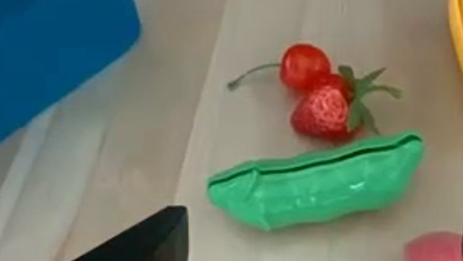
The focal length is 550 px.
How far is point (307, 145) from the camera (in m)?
0.263
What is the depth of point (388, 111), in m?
0.266
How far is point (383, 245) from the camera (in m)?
0.234
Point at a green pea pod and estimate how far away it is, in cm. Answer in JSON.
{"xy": [310, 187], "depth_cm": 22.5}
